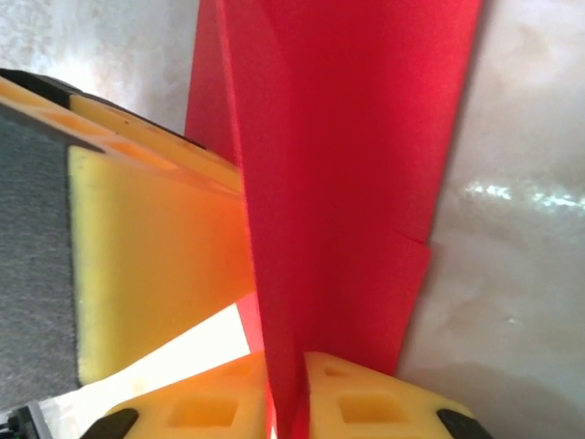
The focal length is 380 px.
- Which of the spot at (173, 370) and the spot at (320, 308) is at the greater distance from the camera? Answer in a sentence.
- The spot at (173, 370), it's more distant.
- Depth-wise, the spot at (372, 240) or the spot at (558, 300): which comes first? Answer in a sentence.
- I'd say the spot at (558, 300).
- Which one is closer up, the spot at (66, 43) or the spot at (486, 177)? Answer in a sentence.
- The spot at (486, 177) is nearer.
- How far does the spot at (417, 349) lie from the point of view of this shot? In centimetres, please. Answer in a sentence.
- It's 7.6 cm away.
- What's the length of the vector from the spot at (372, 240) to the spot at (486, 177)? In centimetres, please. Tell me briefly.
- Best guess: 2.5 cm.
